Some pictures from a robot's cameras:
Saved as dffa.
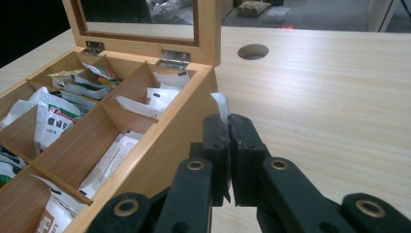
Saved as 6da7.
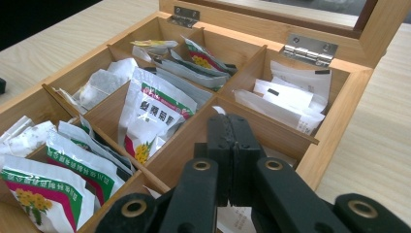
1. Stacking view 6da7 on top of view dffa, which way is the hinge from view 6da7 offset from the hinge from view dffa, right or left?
right
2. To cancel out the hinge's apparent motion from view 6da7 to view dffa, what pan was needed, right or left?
left
